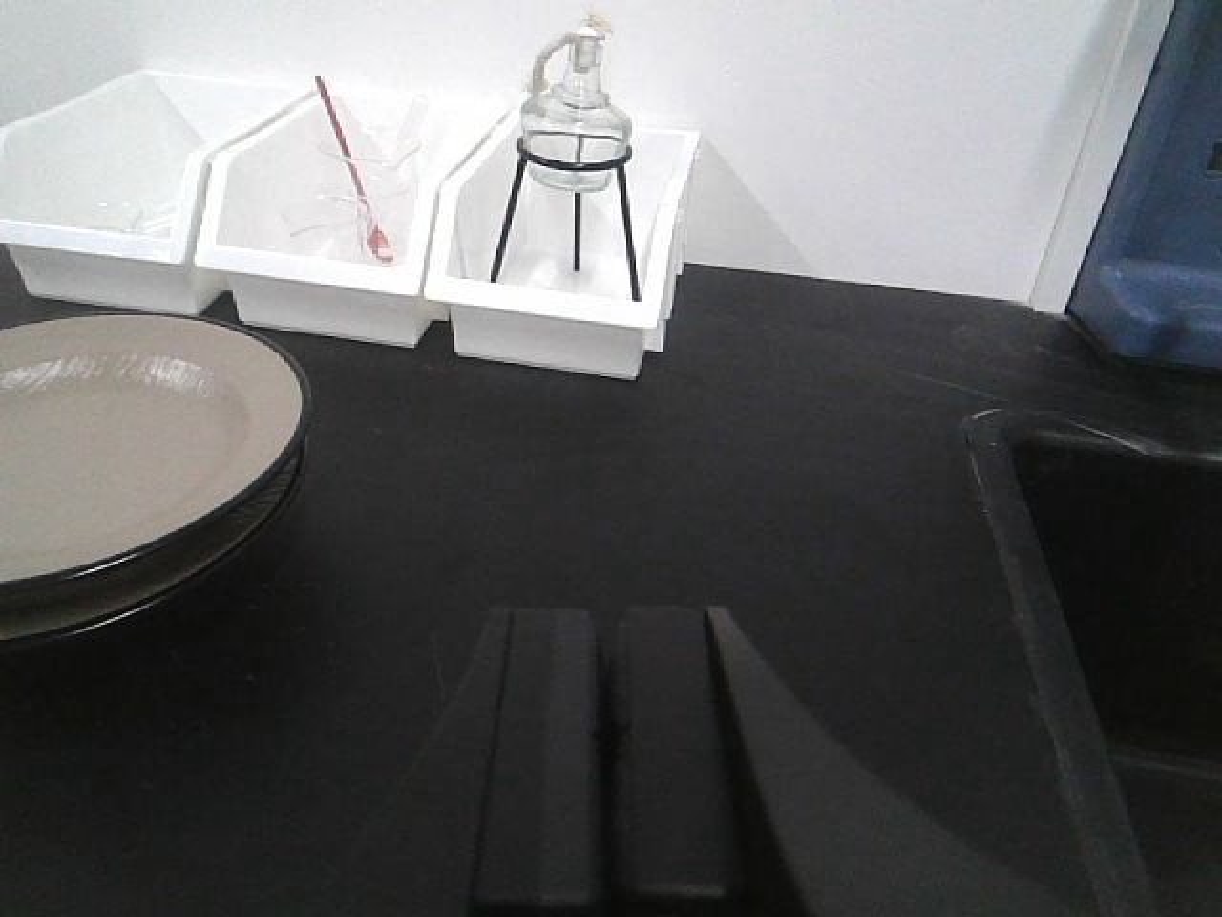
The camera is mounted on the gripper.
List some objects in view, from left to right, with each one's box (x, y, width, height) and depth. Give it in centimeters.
white plastic bin: [0, 71, 304, 242], 74.6 cm
beige plate: [0, 315, 306, 271], 47.9 cm
beige plate: [0, 457, 302, 193], 36.9 cm
white plastic bin: [197, 88, 307, 258], 64.3 cm
red stirring stick: [315, 76, 78, 188], 76.0 cm
white plastic bin: [426, 117, 273, 261], 60.7 cm
glass dispenser: [521, 19, 111, 174], 63.4 cm
black sink: [968, 411, 254, 506], 64.8 cm
blue plastic container: [1069, 0, 153, 369], 71.5 cm

